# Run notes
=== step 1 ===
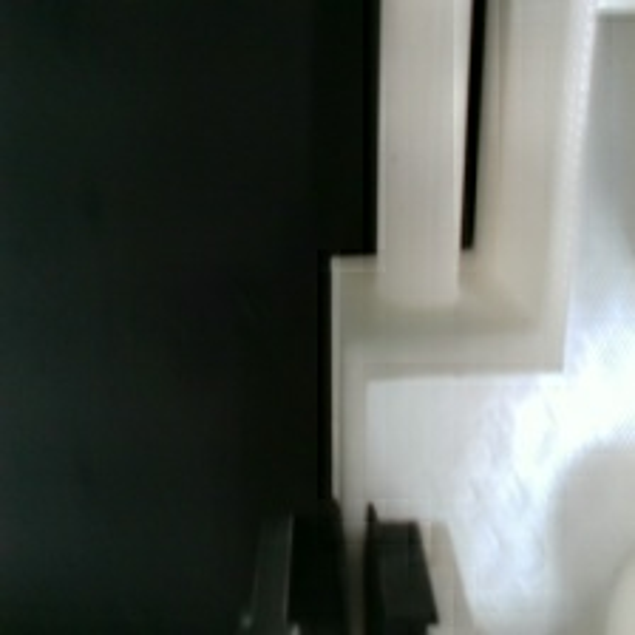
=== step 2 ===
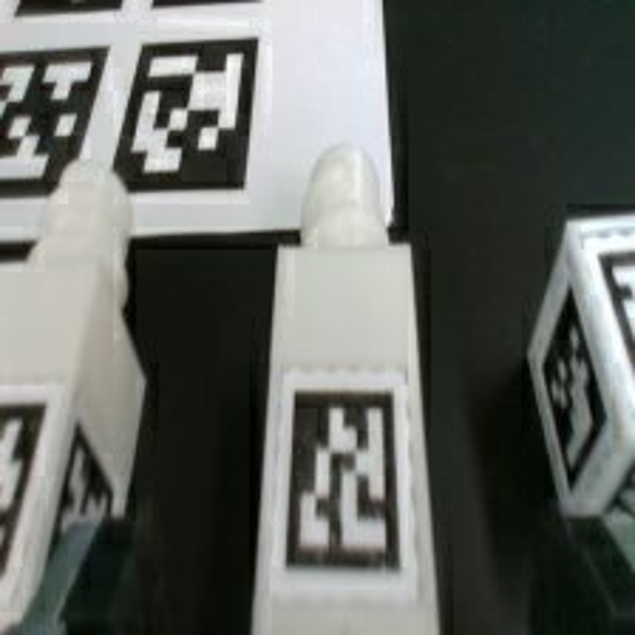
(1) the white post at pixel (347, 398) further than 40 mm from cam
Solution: Yep.
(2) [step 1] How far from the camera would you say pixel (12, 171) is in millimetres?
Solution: 99
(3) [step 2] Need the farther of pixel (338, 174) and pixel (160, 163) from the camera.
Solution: pixel (160, 163)
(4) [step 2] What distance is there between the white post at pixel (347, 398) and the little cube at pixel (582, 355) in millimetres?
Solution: 53
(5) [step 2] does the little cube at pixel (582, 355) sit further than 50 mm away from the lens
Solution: Yep.
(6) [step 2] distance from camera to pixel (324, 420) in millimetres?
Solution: 86
